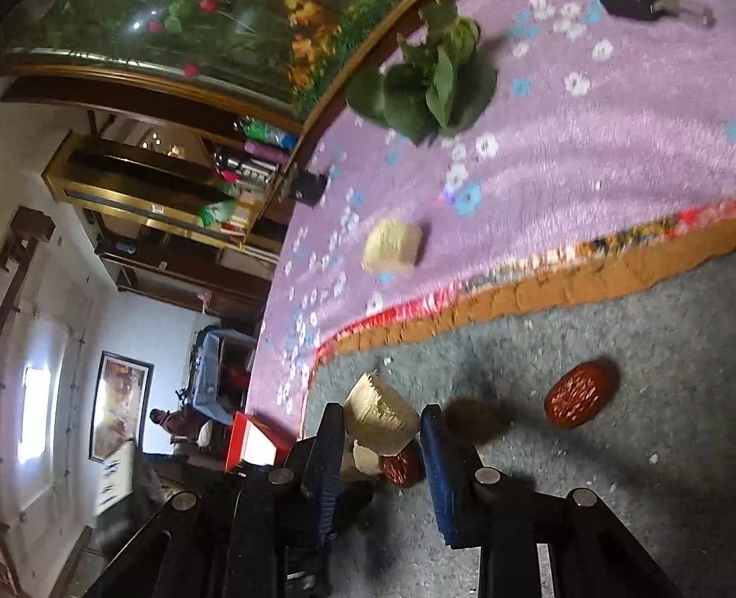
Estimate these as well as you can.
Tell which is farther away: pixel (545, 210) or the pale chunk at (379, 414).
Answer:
pixel (545, 210)
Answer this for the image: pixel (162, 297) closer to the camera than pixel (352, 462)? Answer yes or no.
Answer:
no
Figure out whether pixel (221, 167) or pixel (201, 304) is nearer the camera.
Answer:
pixel (221, 167)
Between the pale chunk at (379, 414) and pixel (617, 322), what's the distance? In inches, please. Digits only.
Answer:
3.8
